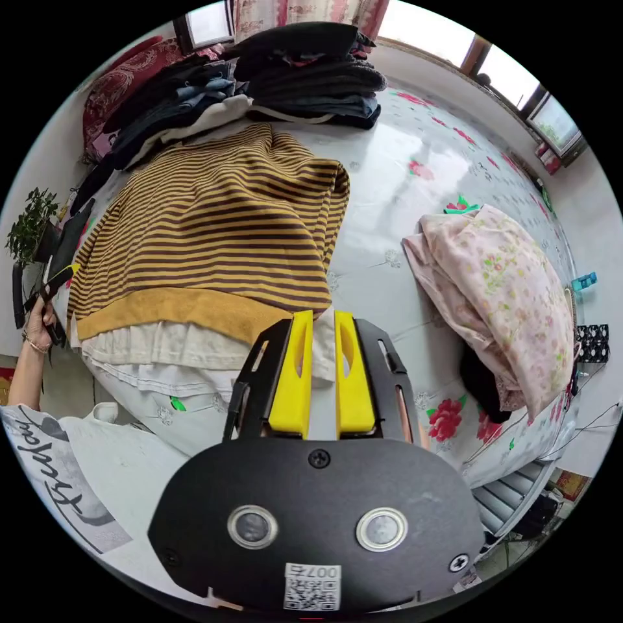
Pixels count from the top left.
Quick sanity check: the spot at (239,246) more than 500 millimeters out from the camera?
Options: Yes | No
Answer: No
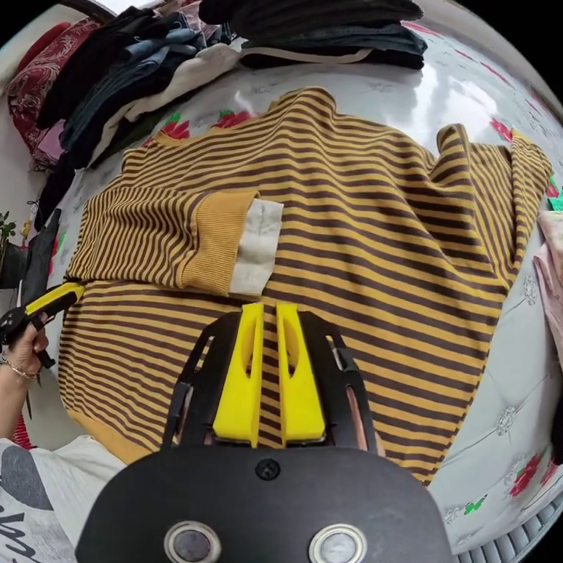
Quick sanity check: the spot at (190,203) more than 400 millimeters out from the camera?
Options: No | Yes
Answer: No
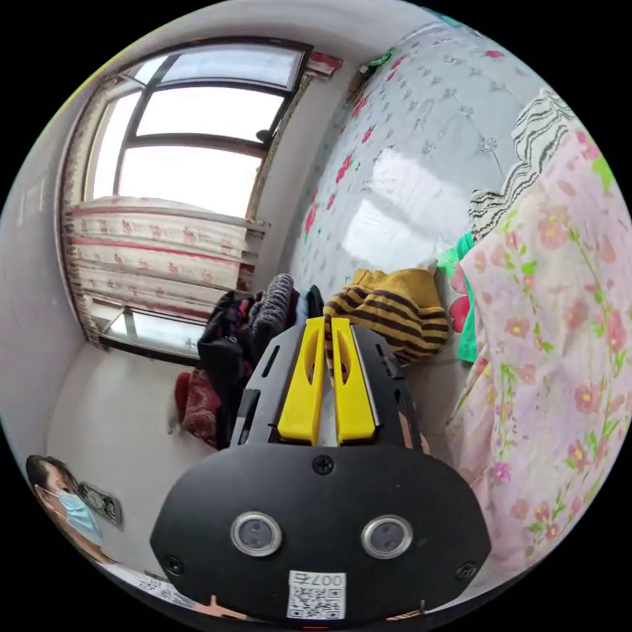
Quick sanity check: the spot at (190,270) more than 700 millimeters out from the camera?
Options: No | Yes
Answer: Yes
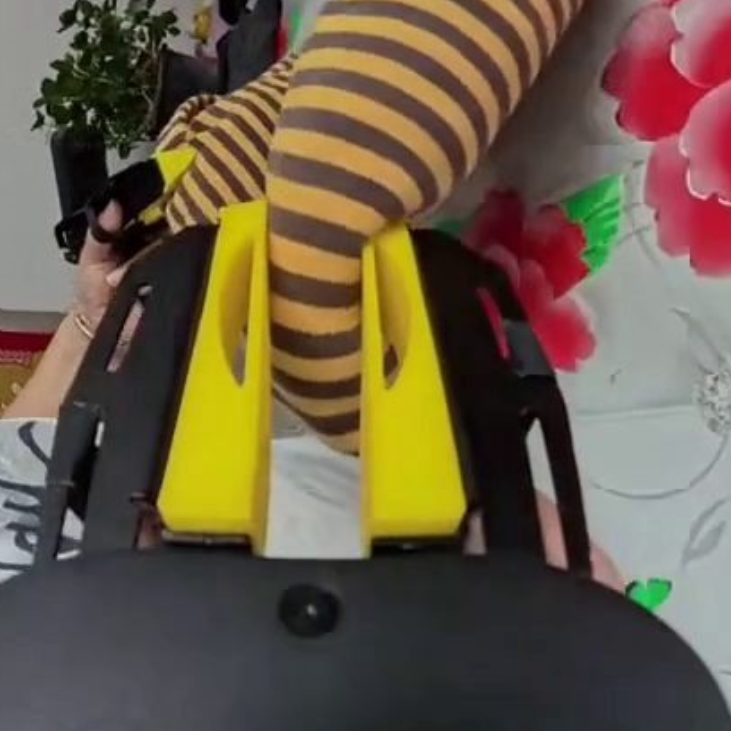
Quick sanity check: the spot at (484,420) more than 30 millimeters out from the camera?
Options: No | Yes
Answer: Yes
